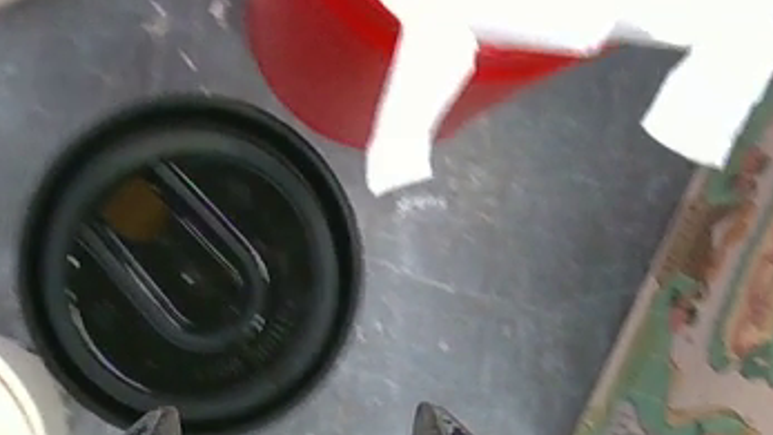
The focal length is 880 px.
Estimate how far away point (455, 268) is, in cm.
34.5
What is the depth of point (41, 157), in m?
0.33
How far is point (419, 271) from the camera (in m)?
0.34
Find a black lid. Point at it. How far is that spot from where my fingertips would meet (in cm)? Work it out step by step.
Where the fingertips would meet: pixel (297, 429), depth ≈ 14.9 cm
Black lid: pixel (188, 266), depth ≈ 21.5 cm
Ahead = object depth − fingertip depth = 21.5 − 14.9 = 6.6 cm
Right of the fingertips ≈ -2.7 cm
Down from the fingertips ≈ -3.2 cm
Distance = √(ahead² + right² + down²) = √(6.6² + (-2.7)² + (-3.2)²) = 7.8 cm
